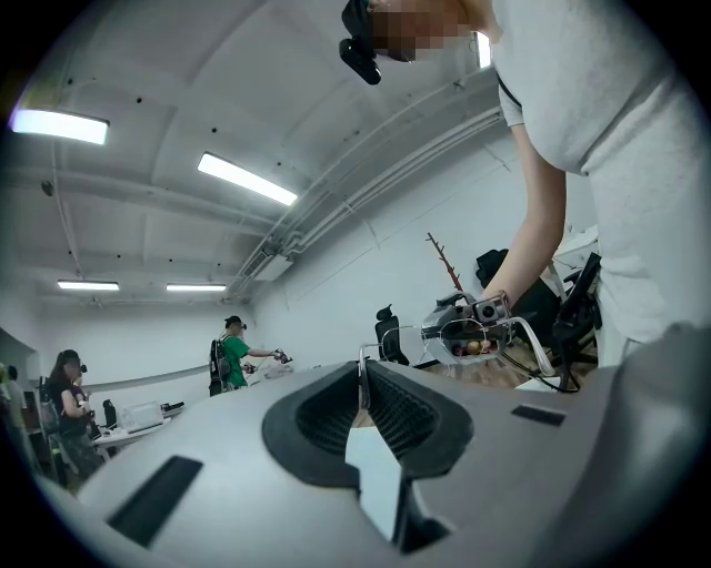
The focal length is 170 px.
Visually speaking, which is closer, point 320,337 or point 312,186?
point 312,186

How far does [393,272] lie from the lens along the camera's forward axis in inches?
110.06

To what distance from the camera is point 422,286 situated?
8.430 ft

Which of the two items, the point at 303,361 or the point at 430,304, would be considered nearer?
the point at 430,304

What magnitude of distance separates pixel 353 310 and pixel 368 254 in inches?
41.60

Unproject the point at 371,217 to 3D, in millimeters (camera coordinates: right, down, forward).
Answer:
(254, -1191, 3040)

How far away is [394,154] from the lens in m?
2.57

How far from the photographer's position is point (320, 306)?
3423 millimetres

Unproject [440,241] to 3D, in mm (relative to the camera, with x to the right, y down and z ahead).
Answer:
(1303, -632, 2469)

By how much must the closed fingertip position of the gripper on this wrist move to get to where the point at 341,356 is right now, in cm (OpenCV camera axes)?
(-33.1, 143.5, 301.4)

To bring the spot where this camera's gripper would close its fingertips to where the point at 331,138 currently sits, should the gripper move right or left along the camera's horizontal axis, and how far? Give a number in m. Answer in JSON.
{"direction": "left", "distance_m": 0.422}

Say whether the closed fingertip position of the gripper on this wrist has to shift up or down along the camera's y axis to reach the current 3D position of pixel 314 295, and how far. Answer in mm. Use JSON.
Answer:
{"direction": "down", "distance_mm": 257}

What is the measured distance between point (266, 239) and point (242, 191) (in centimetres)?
88.6

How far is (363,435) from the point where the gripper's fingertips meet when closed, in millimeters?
480

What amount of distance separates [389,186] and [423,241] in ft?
3.52

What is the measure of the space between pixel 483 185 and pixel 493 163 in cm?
52.4

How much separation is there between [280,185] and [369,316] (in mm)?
2415

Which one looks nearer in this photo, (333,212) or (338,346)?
(333,212)

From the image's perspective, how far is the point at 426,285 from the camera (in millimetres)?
2543

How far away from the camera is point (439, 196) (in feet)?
8.15

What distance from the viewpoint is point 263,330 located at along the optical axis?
4.30 meters

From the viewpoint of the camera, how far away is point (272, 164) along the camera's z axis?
211.7cm

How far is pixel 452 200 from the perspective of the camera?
93.85 inches

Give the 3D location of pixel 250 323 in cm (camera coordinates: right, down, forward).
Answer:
(-320.6, 126.6, 444.3)

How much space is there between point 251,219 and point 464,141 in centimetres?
422.4
